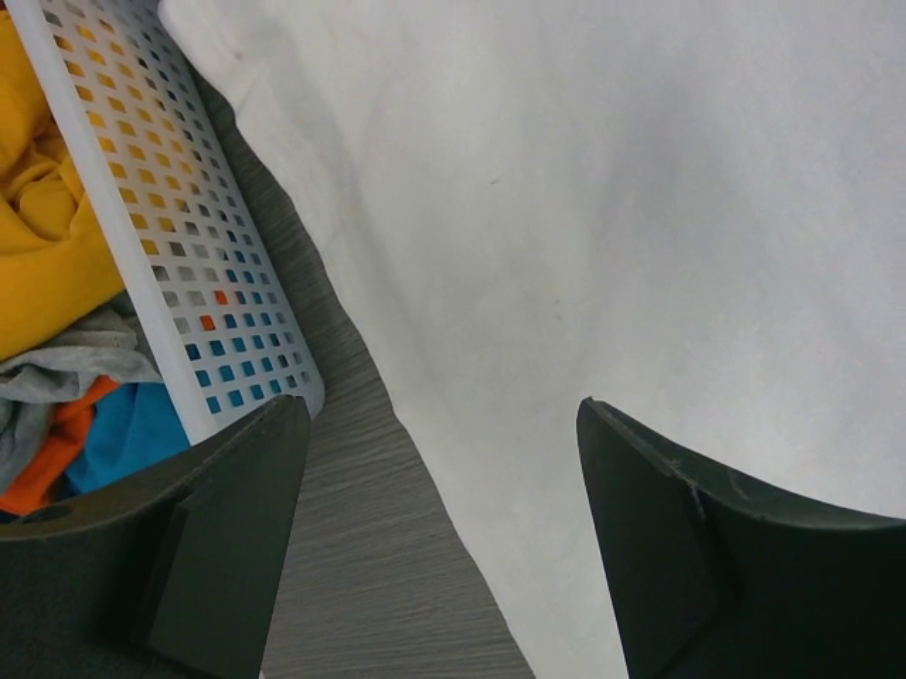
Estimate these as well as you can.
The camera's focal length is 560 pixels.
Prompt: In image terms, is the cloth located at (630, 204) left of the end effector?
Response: nope

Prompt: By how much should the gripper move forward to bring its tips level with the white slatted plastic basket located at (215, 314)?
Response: Along the tool axis, the white slatted plastic basket located at (215, 314) sits beyond the tool tip by 6.9 cm.

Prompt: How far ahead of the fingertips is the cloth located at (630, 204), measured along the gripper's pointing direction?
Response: The forward distance from the fingertips along the approach axis to the cloth located at (630, 204) is 9.5 cm.

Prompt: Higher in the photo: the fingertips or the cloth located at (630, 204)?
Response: The cloth located at (630, 204) is higher in the photo.

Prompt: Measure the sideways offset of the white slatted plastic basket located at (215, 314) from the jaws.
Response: Centering the tool tip on the white slatted plastic basket located at (215, 314) calls for a sideways translation of 9.1 cm to the left.

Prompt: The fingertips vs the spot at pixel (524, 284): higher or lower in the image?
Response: The fingertips are lower in the image.

